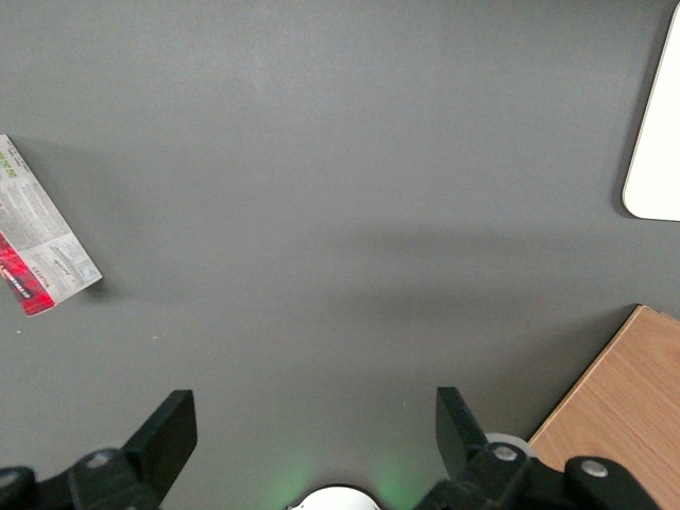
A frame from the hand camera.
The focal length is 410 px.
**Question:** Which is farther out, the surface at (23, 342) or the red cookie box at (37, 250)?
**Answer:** The surface at (23, 342)

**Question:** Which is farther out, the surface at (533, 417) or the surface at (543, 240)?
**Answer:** The surface at (533, 417)

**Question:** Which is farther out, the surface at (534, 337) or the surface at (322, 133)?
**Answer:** The surface at (534, 337)

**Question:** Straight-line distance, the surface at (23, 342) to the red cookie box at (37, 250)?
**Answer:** Approx. 218 mm

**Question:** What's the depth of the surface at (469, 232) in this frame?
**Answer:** Approx. 553 mm

